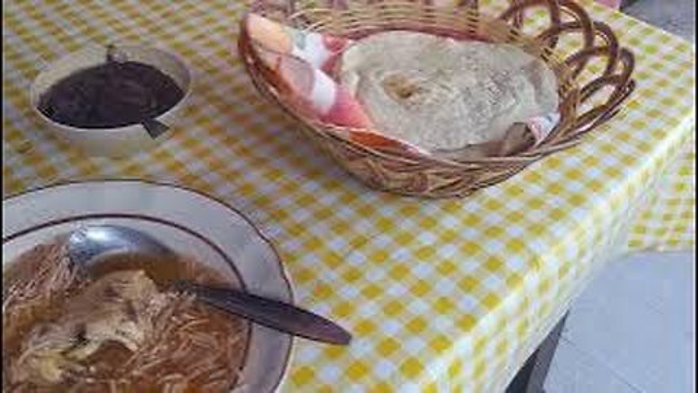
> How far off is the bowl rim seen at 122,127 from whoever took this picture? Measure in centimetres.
About 88.2 cm
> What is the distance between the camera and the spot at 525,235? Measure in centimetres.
About 85.4 cm
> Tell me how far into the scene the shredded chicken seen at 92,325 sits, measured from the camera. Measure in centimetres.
About 66.1 cm
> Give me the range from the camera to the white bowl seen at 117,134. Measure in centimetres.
About 88.0 cm
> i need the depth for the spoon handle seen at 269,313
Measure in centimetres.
About 73.0 cm
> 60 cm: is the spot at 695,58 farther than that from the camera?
Yes
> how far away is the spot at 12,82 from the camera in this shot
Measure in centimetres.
About 99.9 cm
